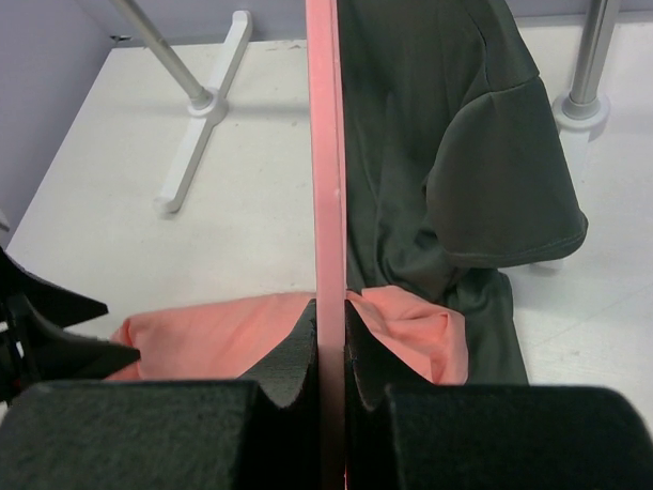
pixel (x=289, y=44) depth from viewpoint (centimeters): 67.6
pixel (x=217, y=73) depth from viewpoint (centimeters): 67.5
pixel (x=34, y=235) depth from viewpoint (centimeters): 70.4
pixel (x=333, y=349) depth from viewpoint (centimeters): 10.2
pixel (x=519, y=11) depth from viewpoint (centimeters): 56.1
